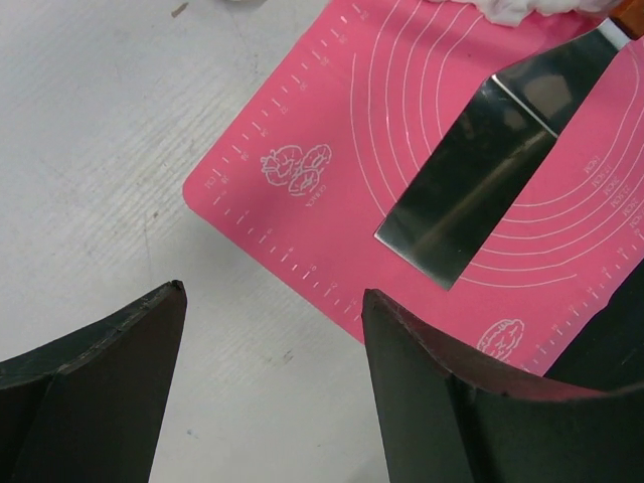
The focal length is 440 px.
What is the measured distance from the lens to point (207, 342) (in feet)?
0.939

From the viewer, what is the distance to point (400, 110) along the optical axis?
293 mm

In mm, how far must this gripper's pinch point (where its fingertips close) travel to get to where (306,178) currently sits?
150

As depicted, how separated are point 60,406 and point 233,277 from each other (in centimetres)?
21.6

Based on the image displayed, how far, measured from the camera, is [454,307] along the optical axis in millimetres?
324

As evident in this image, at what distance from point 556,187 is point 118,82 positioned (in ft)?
1.005

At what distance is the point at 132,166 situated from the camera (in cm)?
26.0

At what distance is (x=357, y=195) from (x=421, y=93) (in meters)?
0.079

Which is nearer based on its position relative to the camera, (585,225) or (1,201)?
(1,201)

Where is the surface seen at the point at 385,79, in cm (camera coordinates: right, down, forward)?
(4.1, -10.5, 28.8)

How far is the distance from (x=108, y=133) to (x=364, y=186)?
16.5 centimetres

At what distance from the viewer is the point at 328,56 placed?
0.907 ft

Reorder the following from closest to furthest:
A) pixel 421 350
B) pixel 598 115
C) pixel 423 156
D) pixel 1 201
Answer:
pixel 421 350 < pixel 1 201 < pixel 423 156 < pixel 598 115

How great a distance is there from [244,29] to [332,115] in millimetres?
75

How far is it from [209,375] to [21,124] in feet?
0.642

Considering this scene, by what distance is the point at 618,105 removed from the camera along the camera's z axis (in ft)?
1.071

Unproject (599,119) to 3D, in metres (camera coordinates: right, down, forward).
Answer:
(0.197, -0.087, 0.326)

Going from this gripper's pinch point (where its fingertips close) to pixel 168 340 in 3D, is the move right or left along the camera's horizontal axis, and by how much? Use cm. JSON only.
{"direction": "left", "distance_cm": 3.0}

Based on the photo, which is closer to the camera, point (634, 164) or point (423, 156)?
point (423, 156)

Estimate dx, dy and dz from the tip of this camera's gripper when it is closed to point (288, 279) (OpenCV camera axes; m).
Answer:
(-0.006, 0.007, 0.144)

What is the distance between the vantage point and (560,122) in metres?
0.320

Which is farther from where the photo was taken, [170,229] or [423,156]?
[423,156]

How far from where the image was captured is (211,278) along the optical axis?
0.281 m

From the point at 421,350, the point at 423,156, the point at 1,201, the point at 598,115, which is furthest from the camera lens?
the point at 598,115

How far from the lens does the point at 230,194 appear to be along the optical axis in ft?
0.905

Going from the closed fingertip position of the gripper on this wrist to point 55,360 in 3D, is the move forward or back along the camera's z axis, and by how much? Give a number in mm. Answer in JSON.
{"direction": "back", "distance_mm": 70}

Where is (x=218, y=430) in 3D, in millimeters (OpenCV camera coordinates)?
(-72, 132, 297)
